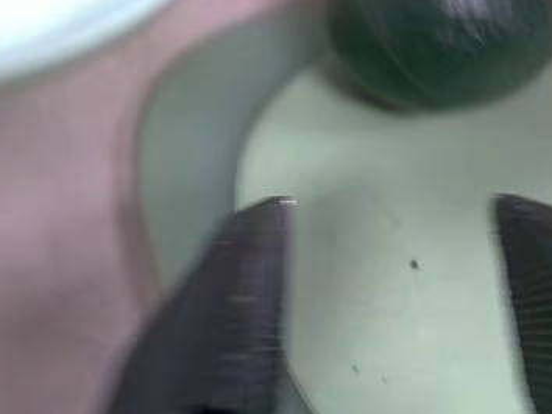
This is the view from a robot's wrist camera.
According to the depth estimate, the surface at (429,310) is 15 centimeters from the camera.
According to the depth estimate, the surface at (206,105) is 16 centimeters from the camera.
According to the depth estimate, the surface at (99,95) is 16 centimeters from the camera.
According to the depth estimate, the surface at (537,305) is 8 centimeters from the camera.
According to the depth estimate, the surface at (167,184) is 15 centimeters from the camera.
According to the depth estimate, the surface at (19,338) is 13 centimeters from the camera.
